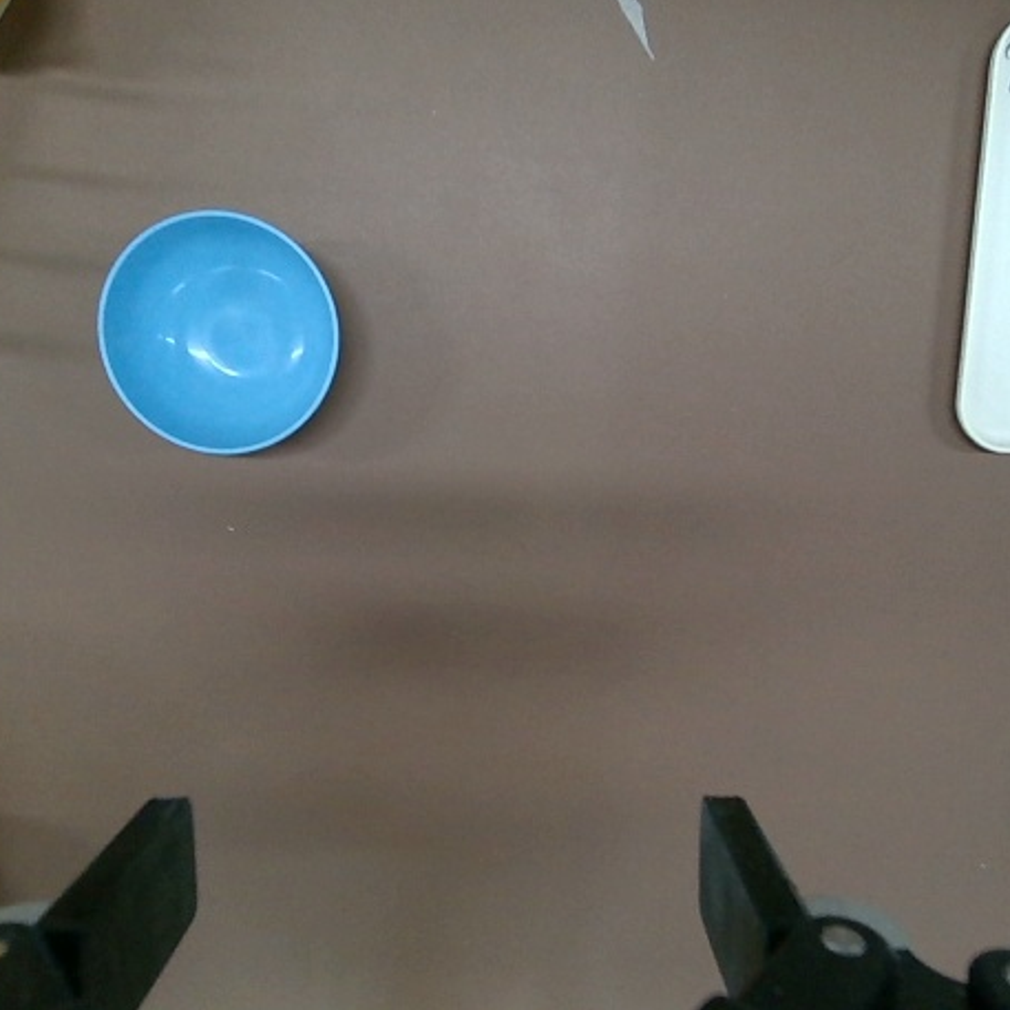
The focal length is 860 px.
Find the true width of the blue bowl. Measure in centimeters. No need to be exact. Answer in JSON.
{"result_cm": 13}

